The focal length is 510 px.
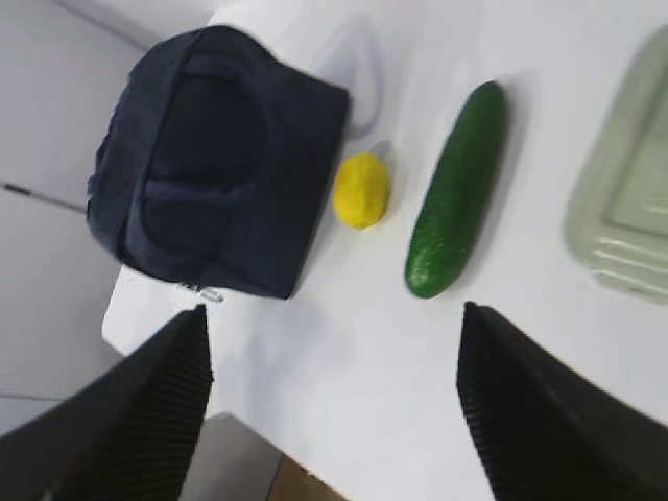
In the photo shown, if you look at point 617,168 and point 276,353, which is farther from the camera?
point 276,353

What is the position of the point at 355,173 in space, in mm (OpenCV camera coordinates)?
(17, -51, 451)

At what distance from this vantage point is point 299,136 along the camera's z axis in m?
0.49

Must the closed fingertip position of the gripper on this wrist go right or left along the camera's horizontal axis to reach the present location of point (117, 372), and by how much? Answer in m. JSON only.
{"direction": "left", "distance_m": 0.036}

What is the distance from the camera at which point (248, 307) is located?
0.58m

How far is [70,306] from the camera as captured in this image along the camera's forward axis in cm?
112.6

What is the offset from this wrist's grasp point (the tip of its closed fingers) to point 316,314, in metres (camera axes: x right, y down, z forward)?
(-0.018, 0.055, 0.371)

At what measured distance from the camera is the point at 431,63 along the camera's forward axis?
48.4cm

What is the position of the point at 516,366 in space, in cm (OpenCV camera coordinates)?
(3.1, 2.3, 8.9)

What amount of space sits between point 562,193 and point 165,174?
0.30 meters

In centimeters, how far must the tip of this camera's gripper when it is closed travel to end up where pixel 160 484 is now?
4.7

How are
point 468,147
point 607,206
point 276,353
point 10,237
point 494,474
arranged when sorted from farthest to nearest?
point 10,237
point 276,353
point 468,147
point 607,206
point 494,474

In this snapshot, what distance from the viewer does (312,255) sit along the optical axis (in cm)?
52.5

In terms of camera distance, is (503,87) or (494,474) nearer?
(494,474)

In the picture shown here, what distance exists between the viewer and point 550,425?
0.08 meters

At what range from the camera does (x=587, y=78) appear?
36.1 centimetres

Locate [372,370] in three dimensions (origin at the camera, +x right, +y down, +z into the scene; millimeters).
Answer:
(29, 114, 423)

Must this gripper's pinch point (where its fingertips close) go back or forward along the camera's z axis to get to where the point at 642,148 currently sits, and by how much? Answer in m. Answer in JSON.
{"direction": "forward", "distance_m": 0.139}

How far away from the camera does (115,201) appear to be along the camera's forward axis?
474 mm

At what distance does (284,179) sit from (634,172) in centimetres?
29.8

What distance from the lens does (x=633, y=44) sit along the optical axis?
345mm

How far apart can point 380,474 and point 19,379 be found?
99.7cm

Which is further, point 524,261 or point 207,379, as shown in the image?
point 524,261

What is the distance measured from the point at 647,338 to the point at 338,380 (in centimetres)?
24.5

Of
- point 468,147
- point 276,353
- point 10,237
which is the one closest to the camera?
point 468,147

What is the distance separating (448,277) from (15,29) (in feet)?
3.99

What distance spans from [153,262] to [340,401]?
0.20 meters
